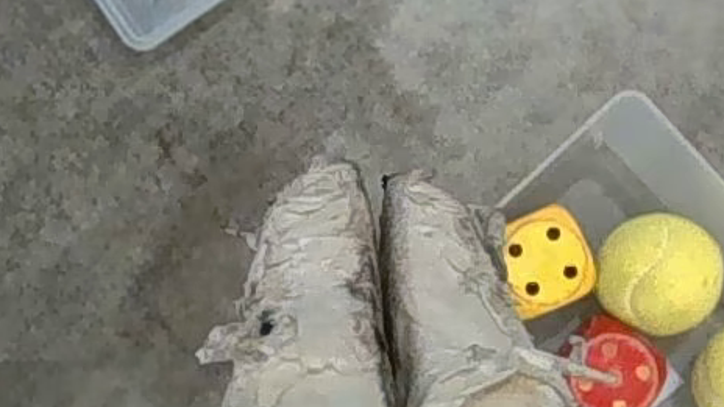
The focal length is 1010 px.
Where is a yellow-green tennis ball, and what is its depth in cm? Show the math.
Pixel: (660, 261)
Opposite edges: (603, 244), (717, 302)
Apparent span = √((717 - 603)² + (302 - 244)²) = 128 px
Real span ≈ 6.3 cm
Depth = focal length × real span / apparent span = 1010 × 6.3 / 128 = 49.7 cm
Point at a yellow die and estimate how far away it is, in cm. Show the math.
Pixel: (550, 261)
Opposite edges: (528, 216), (564, 306)
Apparent span = √((564 - 528)² + (306 - 216)²) = 97 px
Real span ≈ 5.0 cm
Depth = focal length × real span / apparent span = 1010 × 5.0 / 97 = 52.1 cm
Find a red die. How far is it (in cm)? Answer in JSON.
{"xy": [612, 350], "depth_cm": 51.1}
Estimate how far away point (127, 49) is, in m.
0.588
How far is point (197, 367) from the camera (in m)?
0.582
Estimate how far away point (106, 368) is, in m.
0.585
